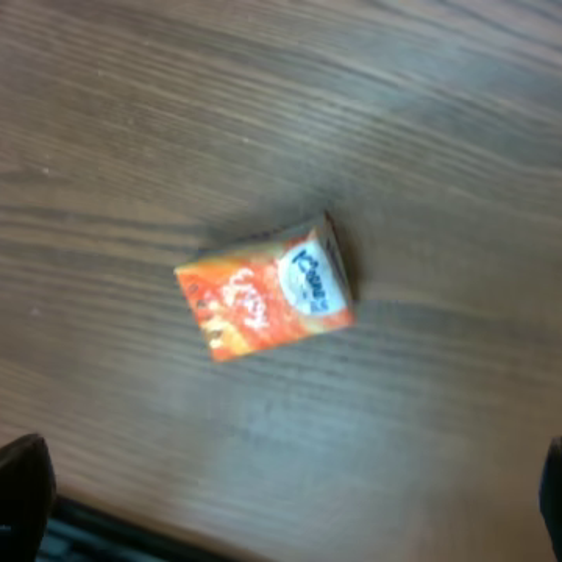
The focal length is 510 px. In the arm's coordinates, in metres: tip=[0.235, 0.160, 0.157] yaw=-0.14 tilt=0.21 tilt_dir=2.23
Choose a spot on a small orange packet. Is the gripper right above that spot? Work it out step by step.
Small orange packet: at (269, 292)
Going straight down, the gripper lands at: (343, 266)
Gap right in the image ≈ -0.033 m
Gap up in the image ≈ -0.011 m
Image right, in the arm's axes = (cos(yaw), sin(yaw)) = (cos(-0.14), sin(-0.14)) = (0.990, -0.140)
Image up, in the arm's axes = (-sin(yaw), cos(yaw)) = (0.140, 0.990)
Move = gap right × image right + gap up × image up = -0.033 × (0.990, -0.140) + (-0.011) × (0.140, 0.990) = (-0.034, -0.006) m
Target = tip + move = (0.235, 0.160) + (-0.034, -0.006) = (0.201, 0.154) m
Length of the move = √((-0.034)² + (-0.006)²) = 0.035 m
Lined up (within 0.02 m)? 0.035 ≥ 0.02, so no
